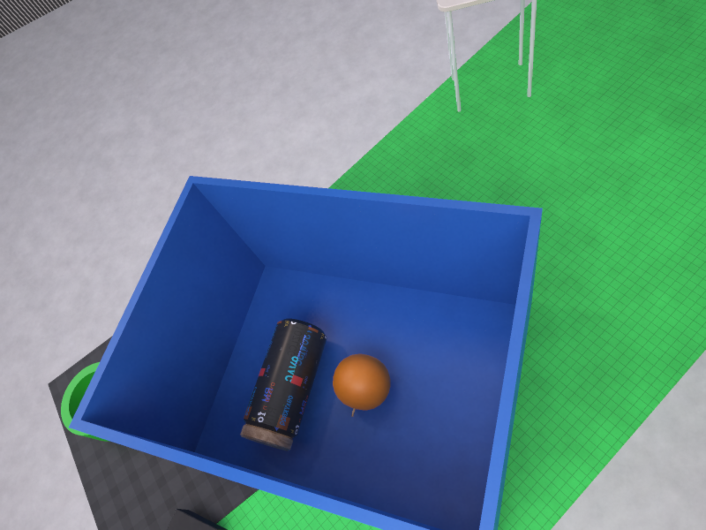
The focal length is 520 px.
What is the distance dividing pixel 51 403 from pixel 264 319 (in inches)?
61.54

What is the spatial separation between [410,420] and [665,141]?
52.6 cm

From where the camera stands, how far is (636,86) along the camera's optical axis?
78.5 cm

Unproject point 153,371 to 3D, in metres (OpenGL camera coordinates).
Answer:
(-0.228, -0.121, -0.594)

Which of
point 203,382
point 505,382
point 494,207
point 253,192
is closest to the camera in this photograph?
point 505,382

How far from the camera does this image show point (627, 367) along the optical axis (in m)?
0.610

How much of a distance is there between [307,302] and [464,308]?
22.3 cm

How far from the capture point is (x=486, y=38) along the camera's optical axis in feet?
7.187

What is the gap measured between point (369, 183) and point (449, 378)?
33.8 centimetres

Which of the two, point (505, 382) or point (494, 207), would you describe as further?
point (494, 207)

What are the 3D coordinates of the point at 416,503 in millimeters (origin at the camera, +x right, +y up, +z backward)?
(72, -273, -596)

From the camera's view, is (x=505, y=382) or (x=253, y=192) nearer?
(x=505, y=382)

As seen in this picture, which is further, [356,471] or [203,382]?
[203,382]

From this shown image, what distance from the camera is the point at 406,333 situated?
2.273 ft

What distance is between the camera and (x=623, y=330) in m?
0.630

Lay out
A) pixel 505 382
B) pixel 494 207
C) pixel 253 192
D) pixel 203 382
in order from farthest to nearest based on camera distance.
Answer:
pixel 203 382 > pixel 253 192 > pixel 494 207 > pixel 505 382

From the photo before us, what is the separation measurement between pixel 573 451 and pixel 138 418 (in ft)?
1.604

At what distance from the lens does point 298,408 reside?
63.6 cm

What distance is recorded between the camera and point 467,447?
24.00 inches

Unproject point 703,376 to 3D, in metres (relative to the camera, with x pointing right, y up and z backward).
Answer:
(0.953, -0.303, -1.412)

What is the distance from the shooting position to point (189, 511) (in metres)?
0.655

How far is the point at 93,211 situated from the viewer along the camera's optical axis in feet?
7.585

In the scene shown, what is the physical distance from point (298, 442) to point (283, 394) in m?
0.079
